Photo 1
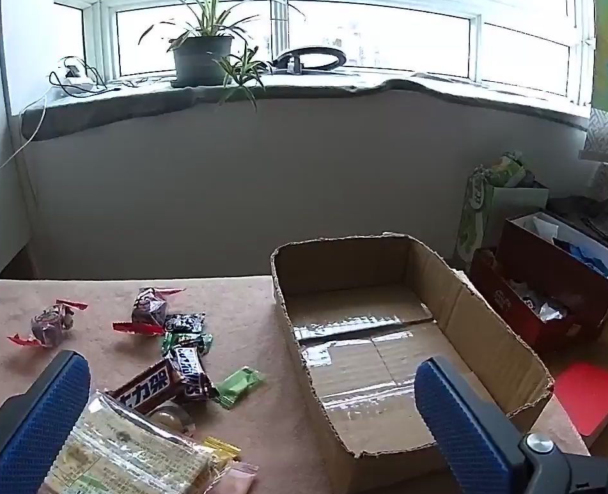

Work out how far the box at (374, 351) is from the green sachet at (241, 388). 13 cm
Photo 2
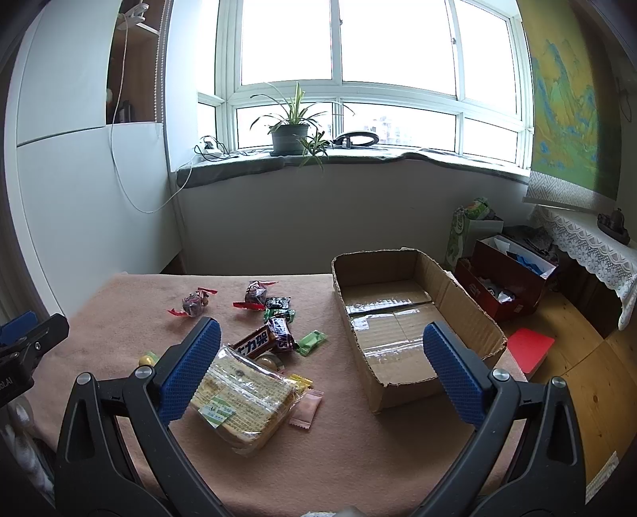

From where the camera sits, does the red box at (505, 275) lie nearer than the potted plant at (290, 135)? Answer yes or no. yes
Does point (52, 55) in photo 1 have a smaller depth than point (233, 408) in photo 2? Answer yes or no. no
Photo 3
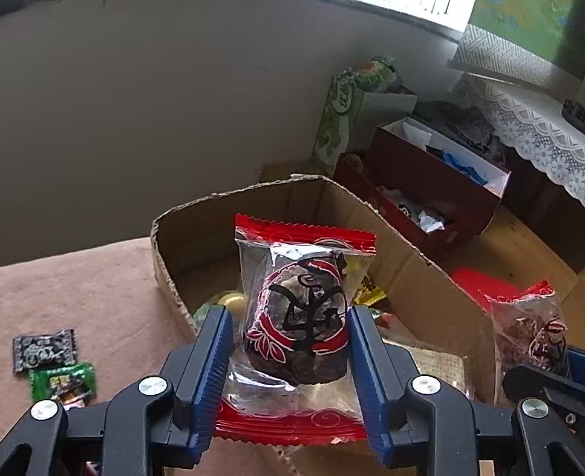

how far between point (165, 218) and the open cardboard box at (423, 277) 20 cm
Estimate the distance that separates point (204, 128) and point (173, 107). 9 cm
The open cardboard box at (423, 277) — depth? 27 cm
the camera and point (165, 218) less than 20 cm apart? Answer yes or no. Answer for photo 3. no
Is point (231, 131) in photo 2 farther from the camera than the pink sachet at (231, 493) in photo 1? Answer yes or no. yes
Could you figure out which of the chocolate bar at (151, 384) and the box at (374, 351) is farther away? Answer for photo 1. the box
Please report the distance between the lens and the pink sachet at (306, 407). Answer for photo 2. 23 cm
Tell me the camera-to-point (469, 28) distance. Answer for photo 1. 149 cm
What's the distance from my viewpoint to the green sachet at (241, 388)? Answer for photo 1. 31 cm
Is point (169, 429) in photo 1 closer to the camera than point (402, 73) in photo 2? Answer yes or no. yes
